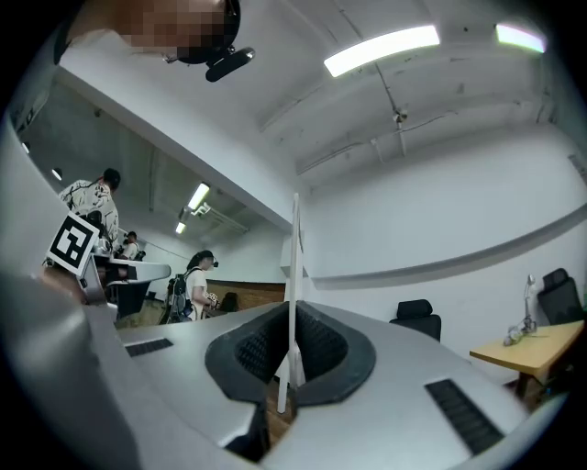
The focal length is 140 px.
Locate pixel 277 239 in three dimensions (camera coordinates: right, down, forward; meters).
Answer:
(-0.331, 0.116, 2.695)

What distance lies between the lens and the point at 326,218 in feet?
6.79

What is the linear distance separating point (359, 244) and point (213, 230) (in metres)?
4.95

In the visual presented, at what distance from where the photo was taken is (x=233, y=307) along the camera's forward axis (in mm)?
2766

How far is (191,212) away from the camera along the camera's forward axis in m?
3.16

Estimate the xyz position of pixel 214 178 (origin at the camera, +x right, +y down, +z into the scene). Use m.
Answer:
(-0.823, -0.562, 1.253)

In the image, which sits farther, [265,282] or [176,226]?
[176,226]

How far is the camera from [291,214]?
6.404 feet

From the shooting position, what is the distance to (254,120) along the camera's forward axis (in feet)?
5.63

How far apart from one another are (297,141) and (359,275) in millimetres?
2167

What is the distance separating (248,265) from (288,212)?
176.8cm

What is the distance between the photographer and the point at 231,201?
10.656 ft

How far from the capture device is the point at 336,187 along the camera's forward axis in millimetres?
2213

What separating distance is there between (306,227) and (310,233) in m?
0.14

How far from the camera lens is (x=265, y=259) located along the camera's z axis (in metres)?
2.67

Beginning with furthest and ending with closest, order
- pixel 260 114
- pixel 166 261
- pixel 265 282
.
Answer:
1. pixel 166 261
2. pixel 265 282
3. pixel 260 114

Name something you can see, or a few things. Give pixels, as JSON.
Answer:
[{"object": "notebook", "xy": [296, 247]}]

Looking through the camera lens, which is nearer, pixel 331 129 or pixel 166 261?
pixel 331 129
